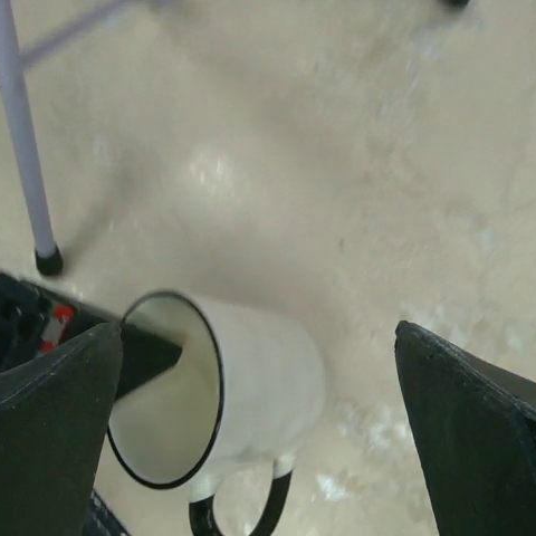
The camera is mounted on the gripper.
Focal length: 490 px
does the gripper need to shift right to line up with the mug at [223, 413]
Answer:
Nope.
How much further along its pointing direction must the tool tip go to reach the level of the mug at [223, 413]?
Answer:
Depth-wise, along the approach, the mug at [223, 413] lies in front of the fingers by 11 mm.
